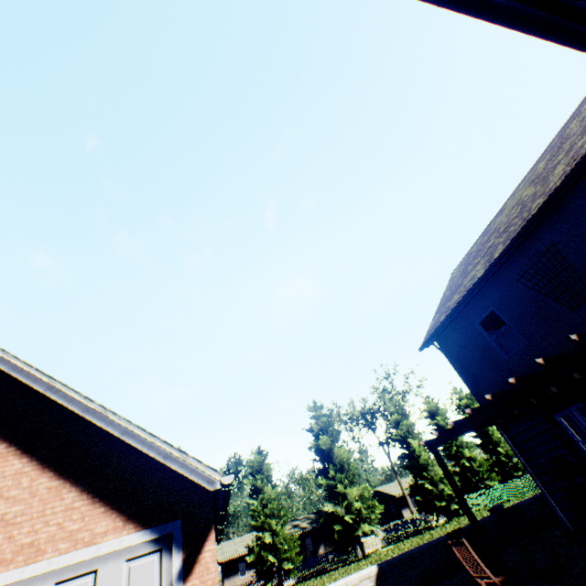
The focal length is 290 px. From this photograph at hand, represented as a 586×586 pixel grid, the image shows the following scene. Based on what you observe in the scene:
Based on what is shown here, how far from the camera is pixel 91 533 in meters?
5.40

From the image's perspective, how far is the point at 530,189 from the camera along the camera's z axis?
1093 cm

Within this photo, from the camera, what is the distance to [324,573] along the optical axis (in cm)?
2497

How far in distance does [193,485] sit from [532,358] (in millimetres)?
10241

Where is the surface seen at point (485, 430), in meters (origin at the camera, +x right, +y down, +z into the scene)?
(23.74, 16.98, 36.09)

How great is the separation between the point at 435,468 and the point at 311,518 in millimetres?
28777

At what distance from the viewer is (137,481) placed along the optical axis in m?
6.07

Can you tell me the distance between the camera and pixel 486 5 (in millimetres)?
4336

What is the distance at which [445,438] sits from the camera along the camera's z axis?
28.3 ft

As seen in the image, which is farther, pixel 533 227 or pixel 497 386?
pixel 497 386

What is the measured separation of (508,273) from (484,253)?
101 inches

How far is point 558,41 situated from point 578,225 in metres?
4.90

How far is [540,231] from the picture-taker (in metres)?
8.70

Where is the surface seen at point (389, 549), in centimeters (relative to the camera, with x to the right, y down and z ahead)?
(763, 2030, 2316)

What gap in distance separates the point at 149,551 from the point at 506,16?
35.6 feet

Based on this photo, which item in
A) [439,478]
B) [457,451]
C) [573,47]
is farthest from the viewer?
[457,451]

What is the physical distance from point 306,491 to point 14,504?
81606 mm

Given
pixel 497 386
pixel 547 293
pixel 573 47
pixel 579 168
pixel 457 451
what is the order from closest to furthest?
pixel 573 47, pixel 579 168, pixel 547 293, pixel 497 386, pixel 457 451

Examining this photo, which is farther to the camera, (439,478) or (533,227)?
(439,478)

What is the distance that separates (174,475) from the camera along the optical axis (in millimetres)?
6254

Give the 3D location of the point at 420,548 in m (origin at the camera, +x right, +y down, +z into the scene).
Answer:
(4.09, 8.20, 9.39)

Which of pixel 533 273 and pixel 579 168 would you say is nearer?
pixel 579 168

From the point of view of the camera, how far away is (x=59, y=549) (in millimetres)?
5180
